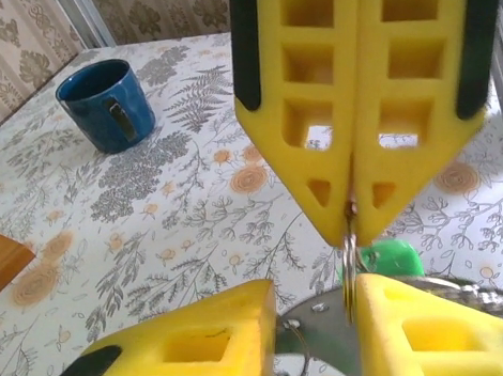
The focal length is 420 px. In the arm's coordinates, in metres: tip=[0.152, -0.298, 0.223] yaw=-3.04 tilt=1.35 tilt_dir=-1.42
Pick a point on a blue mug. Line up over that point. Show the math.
Blue mug: pixel (103, 98)
Where the gripper would land: (325, 320)
Error right in the picture ≈ -0.260 m
Error up in the picture ≈ 0.338 m
Picture right, in the arm's axes = (cos(yaw), sin(yaw)) = (cos(-3.04), sin(-3.04)) = (-0.995, -0.101)
Picture up, in the arm's axes = (-sin(yaw), cos(yaw)) = (0.101, -0.995)
Move = error right × picture right + error up × picture up = -0.260 × (-0.995, -0.101) + 0.338 × (0.101, -0.995) = (0.293, -0.310) m
Target = tip + move = (0.152, -0.298) + (0.293, -0.310) = (0.445, -0.608) m
Length of the move = √(0.293² + (-0.310)²) = 0.427 m
Lined up to begin with (within 0.02 m)? 0.427 ≥ 0.02, so no
